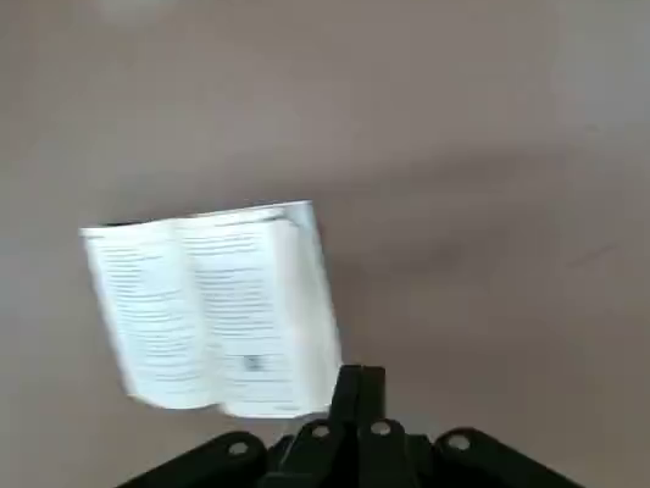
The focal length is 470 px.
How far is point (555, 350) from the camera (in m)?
0.449
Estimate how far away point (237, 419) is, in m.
0.622
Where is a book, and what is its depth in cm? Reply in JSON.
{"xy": [215, 298], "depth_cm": 53.4}
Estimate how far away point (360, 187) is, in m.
0.484
